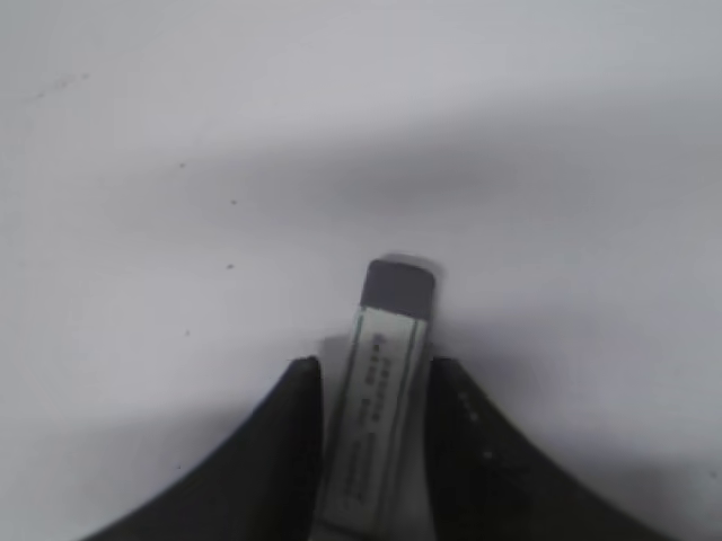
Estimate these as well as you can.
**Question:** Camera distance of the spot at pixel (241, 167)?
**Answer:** Around 0.143 metres.

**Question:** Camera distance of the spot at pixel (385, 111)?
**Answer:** Around 0.139 metres.

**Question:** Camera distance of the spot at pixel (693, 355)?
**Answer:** Around 0.119 metres.

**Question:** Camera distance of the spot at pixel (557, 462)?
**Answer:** Around 0.121 metres.

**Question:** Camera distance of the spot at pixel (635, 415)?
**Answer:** Around 0.119 metres.

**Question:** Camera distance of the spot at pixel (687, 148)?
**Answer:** Around 0.126 metres.

